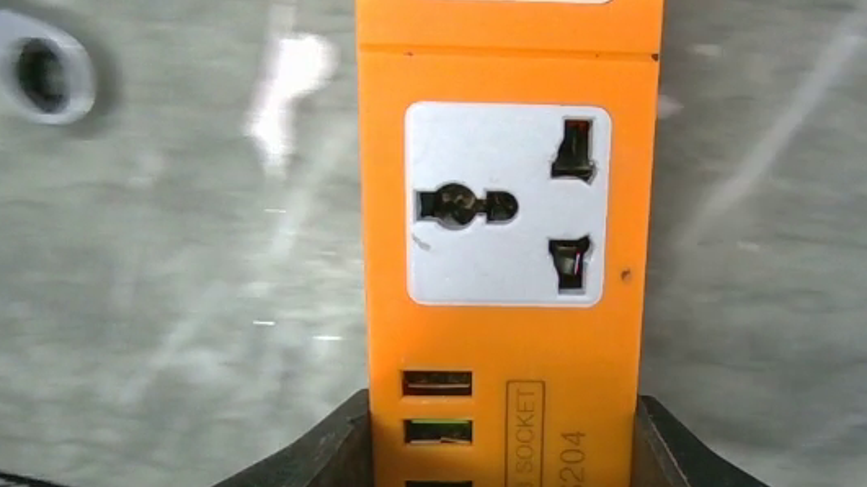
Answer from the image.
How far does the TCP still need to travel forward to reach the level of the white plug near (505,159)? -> 14 millimetres.
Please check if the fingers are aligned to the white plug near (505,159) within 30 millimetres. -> Nope.
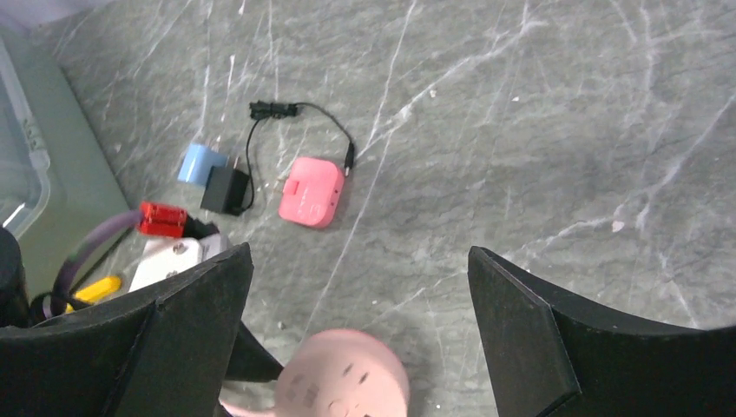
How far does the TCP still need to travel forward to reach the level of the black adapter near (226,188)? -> 184 millimetres.
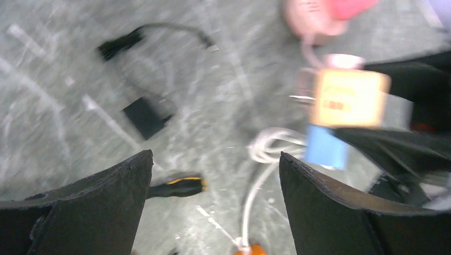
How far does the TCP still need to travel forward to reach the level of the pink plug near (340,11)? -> 278 millimetres.
